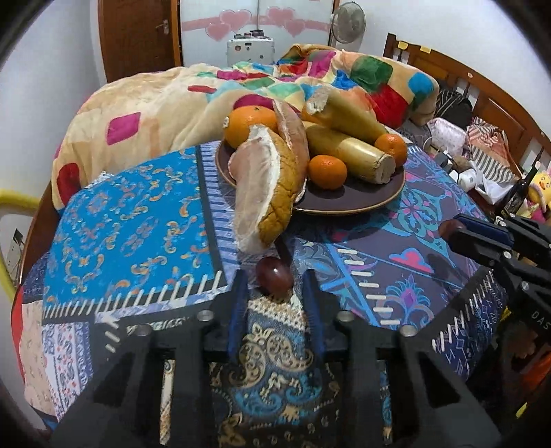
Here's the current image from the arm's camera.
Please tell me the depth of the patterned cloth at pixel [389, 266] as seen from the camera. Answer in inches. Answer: Approx. 5.5in.
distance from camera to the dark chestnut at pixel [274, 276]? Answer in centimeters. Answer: Approx. 12.1cm.
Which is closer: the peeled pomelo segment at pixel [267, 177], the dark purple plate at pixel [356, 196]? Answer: The peeled pomelo segment.
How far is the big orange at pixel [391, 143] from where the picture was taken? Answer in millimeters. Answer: Approx. 174mm.
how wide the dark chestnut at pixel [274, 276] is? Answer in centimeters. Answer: Approx. 2.5cm.
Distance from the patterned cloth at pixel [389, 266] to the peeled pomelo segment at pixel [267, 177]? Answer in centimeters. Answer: Approx. 10.8cm.
